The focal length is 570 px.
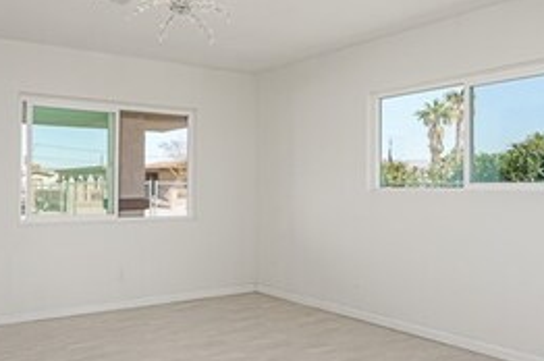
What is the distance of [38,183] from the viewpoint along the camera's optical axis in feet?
17.1

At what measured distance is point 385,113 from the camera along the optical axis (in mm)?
5289

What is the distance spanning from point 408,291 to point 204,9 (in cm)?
285

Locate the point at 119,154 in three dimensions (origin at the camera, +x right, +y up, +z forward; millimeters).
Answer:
(-1578, 258, 5715)

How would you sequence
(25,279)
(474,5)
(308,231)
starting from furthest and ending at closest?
1. (308,231)
2. (25,279)
3. (474,5)

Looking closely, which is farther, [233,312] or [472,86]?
[233,312]

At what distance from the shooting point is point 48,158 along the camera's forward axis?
17.3 ft

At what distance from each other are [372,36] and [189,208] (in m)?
2.62

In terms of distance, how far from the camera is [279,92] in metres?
6.35

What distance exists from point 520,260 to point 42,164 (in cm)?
415

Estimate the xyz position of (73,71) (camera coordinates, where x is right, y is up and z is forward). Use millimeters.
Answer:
(-1902, 1030, 5320)

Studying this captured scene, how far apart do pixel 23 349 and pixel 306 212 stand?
3.05m

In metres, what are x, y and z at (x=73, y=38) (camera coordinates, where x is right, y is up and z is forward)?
(-1.77, 1.25, 4.97)

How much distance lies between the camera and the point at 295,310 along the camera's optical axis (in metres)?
5.65

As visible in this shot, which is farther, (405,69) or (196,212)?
(196,212)

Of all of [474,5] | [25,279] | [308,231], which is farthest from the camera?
[308,231]

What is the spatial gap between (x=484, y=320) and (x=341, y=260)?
5.16 ft

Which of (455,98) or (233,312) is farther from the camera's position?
(233,312)

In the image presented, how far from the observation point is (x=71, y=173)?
5445 millimetres

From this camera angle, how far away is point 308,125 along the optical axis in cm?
596

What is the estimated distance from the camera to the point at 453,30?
4546 millimetres

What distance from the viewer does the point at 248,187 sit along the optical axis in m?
6.62

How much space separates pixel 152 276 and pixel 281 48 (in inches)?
105
